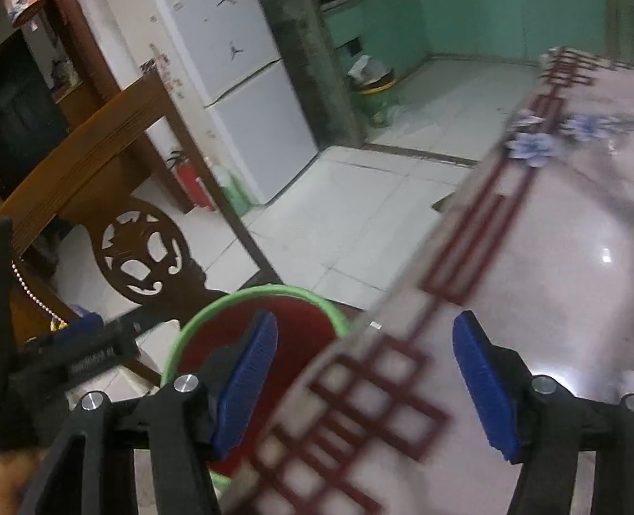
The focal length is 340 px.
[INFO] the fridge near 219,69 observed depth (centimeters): 128.5
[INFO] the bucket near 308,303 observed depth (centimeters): 38.8
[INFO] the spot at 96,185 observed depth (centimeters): 47.4
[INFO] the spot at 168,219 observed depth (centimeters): 56.6
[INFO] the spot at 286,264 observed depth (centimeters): 143.3
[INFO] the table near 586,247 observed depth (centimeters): 21.1
